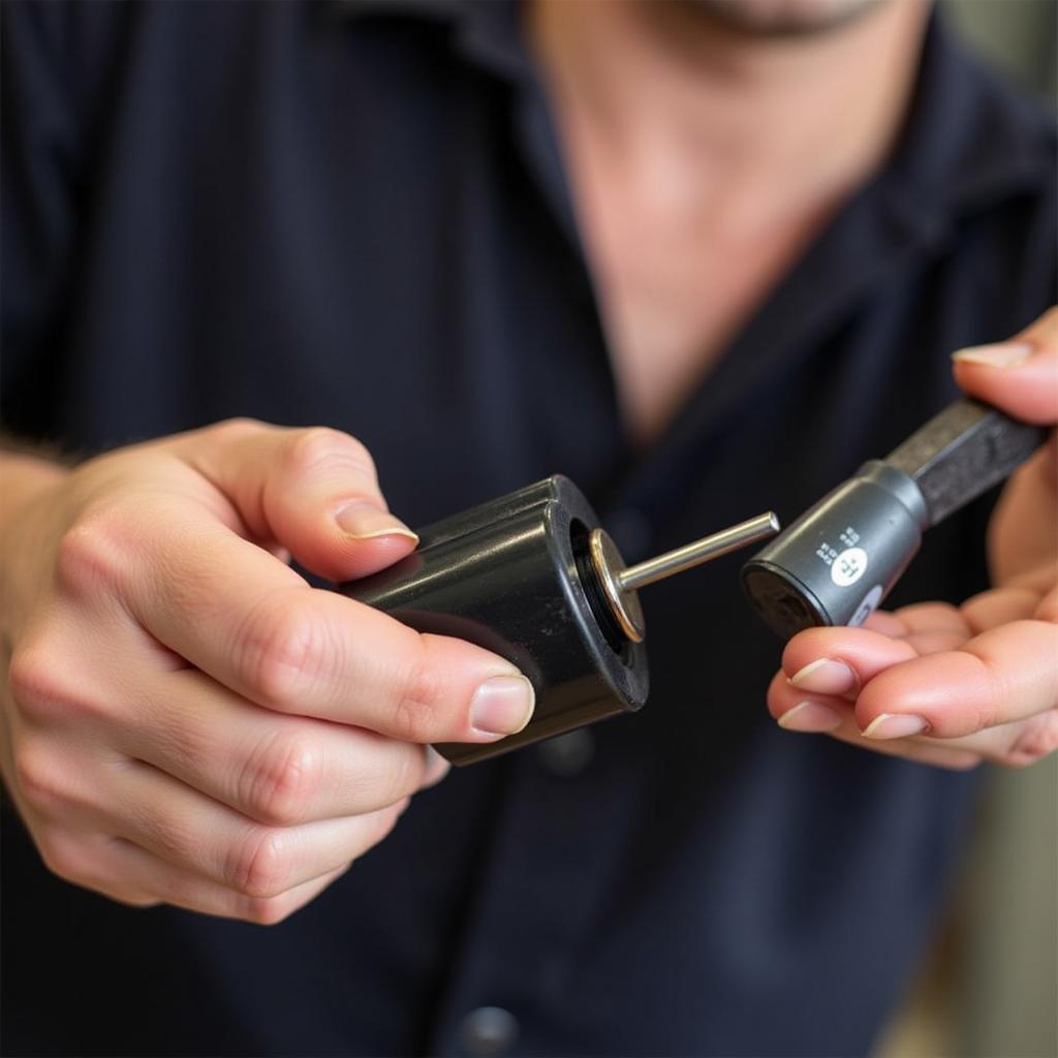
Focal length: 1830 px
Estimate depth: the metal plunger pin at (662, 566).
approximately 371 mm
Estimate depth: the metal tool shaft at (697, 552).
approximately 373 mm
How far does the black cylindrical component at (520, 607) lie from the point of view of this shot?
approximately 353 mm
Depth ordering question: the point at (695, 471) in front of the point at (162, 665) relative to the camera? (yes/no)
no
Check whether the distance from the camera to the point at (114, 393) exceeds 390 mm. (yes/no)
yes
Estimate how far from the lens the point at (322, 96) is.
approximately 557 mm
